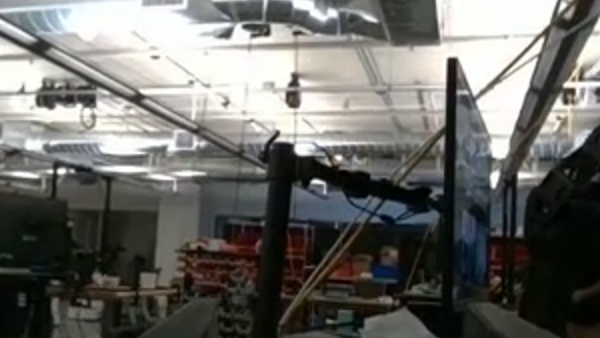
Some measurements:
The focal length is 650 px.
<question>How far does the camera sit from the point at x=383, y=27? Reply in plain English.</question>
<answer>Approximately 3.95 metres.</answer>
<question>Identify the one closer to the camera: the point at x=141, y=75 or the point at x=325, y=29. Reply in plain English.</question>
<answer>The point at x=325, y=29 is nearer.</answer>
<question>Say the depth of the point at x=365, y=97. Reply in plain English.</question>
<answer>Depth: 5.53 metres.</answer>
<question>I need to know: is the point at x=307, y=11 nearer the camera than the point at x=85, y=51 is?</question>
<answer>Yes</answer>
<question>Taking depth into account, what's the distance between the point at x=383, y=27 and the point at x=325, y=29? Reply in plain English.</question>
<answer>I'd say 0.36 metres.</answer>
<question>What distance is there between the point at x=365, y=97 and the point at x=307, y=11? Reply in plain English.</question>
<answer>The distance is about 1.88 metres.</answer>
